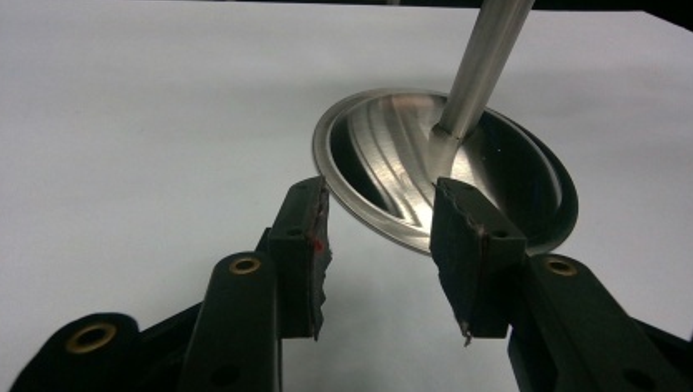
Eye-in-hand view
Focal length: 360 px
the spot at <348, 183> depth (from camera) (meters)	0.173
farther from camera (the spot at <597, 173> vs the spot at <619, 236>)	spot at <597, 173>
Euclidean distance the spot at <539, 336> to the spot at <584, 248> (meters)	0.135
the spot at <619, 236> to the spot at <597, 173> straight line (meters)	0.054
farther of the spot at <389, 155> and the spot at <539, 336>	spot at <389, 155>
